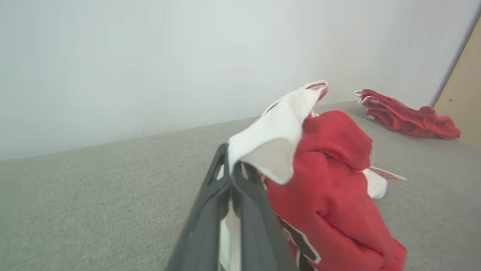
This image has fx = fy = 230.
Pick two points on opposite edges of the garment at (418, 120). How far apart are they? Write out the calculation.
Real span ≈ 19.3 cm
Opposite edges: (363, 104), (460, 132)
Span in the image = sqrt((460 - 363)^2 + (132 - 104)^2) = 101 px
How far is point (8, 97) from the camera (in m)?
0.366
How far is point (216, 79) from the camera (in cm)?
52.6
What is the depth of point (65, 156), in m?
0.296
